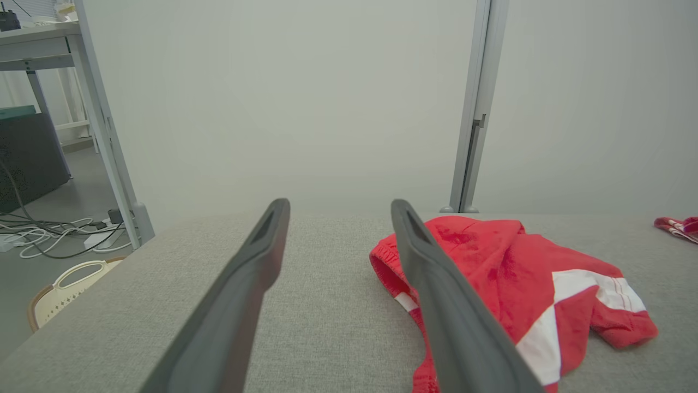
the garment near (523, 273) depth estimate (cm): 23.6
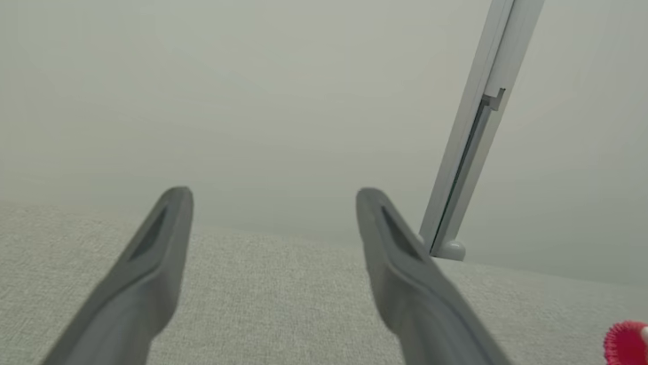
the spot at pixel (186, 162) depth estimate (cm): 71.3
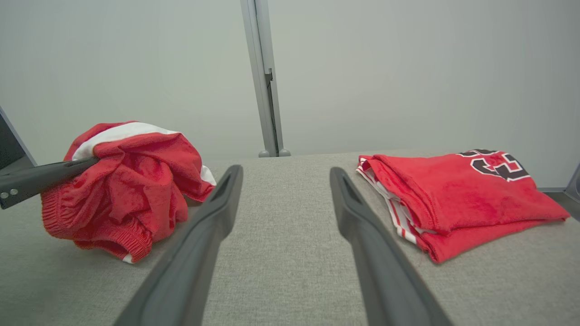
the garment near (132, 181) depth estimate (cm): 21.8
